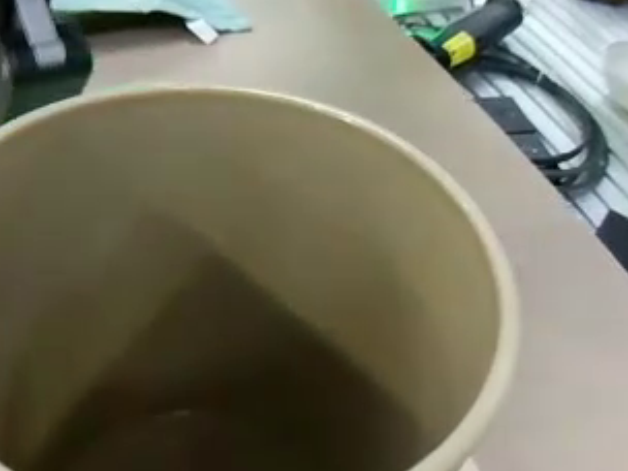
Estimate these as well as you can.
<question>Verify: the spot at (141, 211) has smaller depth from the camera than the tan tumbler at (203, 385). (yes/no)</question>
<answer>Yes.</answer>
